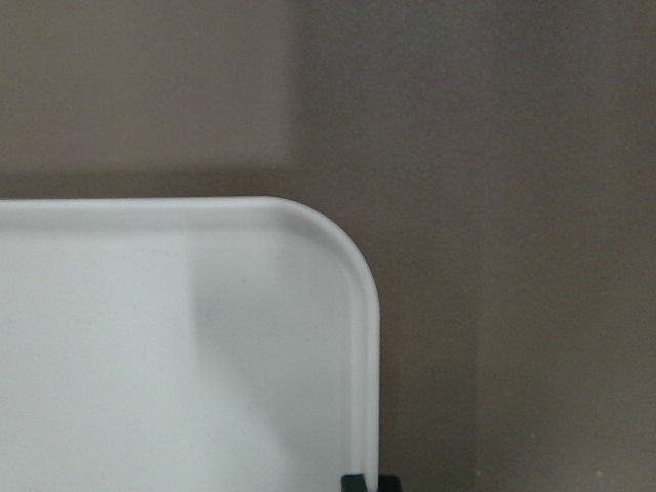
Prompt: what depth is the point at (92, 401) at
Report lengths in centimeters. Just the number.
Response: 16

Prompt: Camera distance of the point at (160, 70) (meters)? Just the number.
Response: 0.16

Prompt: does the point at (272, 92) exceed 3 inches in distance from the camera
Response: Yes.

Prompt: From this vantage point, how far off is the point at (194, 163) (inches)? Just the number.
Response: 6

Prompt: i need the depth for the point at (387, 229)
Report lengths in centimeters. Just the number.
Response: 15

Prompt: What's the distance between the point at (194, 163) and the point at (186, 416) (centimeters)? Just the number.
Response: 9

